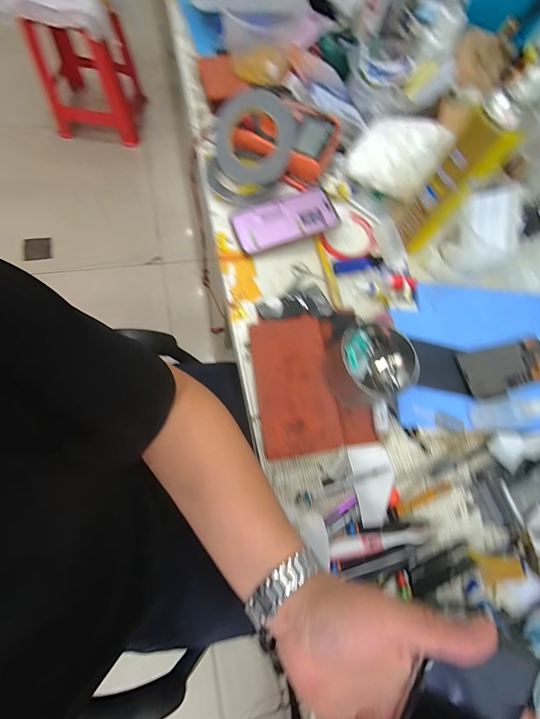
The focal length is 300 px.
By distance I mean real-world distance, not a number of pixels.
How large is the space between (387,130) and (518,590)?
0.698 metres

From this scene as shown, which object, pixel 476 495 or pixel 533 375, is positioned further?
pixel 533 375

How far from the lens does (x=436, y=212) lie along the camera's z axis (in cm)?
44.5

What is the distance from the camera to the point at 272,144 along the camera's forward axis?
49.9 centimetres

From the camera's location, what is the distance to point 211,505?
0.263 m

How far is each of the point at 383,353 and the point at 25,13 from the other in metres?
1.819

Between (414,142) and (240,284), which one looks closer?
(240,284)

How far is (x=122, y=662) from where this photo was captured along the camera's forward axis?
40.6cm

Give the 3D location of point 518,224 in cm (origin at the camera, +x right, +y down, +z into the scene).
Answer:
(39.2, -20.9, 48.9)

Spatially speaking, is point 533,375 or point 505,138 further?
point 533,375

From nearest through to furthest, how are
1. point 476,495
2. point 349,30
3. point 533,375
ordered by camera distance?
point 476,495 < point 533,375 < point 349,30

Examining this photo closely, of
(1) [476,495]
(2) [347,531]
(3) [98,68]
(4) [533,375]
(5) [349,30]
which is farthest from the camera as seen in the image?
(3) [98,68]

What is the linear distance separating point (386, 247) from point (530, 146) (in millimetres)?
309

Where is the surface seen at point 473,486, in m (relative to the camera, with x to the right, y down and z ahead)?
(0.276, 0.175, 0.399)

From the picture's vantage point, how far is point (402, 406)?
0.396 metres

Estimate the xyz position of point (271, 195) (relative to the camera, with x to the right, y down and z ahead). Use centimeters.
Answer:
(0.2, -26.2, 50.3)

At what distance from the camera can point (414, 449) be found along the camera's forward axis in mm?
403

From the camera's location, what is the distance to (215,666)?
3.077 ft

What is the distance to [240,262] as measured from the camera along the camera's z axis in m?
0.472

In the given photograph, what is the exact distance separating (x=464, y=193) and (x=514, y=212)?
135 millimetres

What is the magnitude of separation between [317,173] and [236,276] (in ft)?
0.782

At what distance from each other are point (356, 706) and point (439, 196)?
546 mm

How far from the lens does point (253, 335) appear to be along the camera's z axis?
1.331ft
